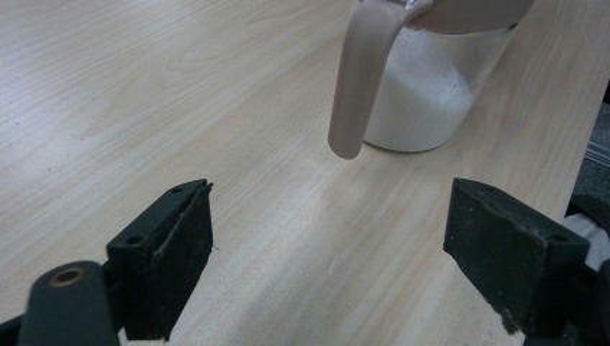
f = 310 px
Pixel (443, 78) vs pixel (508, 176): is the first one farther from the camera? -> no
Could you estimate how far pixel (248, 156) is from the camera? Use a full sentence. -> Seen from the camera, pixel (248, 156) lies at a depth of 185 mm.
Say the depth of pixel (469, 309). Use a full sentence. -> The range from the camera to pixel (469, 309) is 137 mm.
